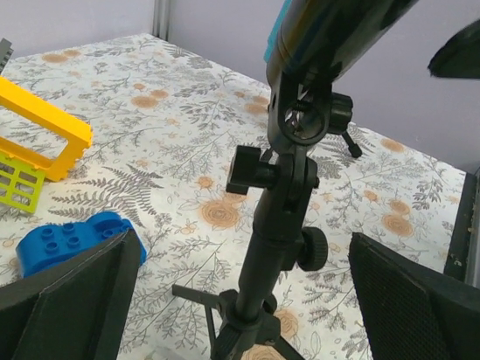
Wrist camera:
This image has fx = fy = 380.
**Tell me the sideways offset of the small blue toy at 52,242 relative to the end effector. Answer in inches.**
Should be 5.8 inches to the left.

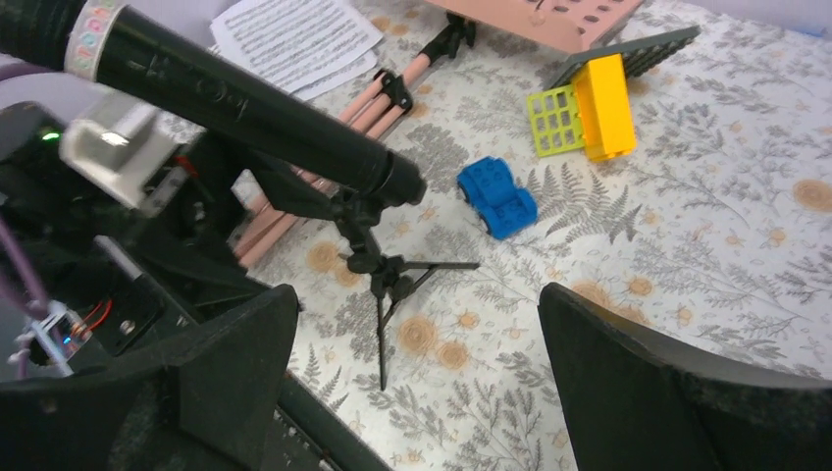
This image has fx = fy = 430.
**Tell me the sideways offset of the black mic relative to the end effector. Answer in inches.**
Should be 4.9 inches to the left.

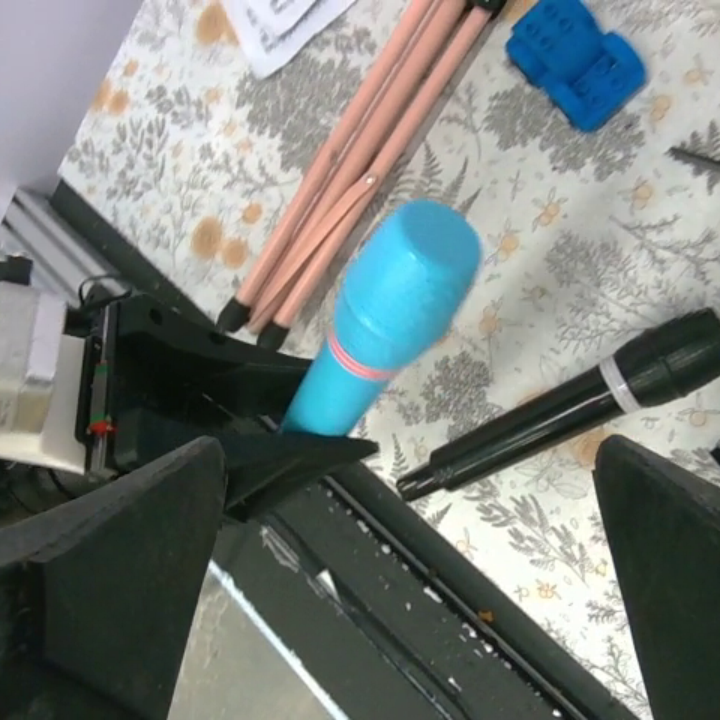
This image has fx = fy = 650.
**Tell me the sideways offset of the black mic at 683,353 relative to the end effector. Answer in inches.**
Should be 6.0 inches to the right.

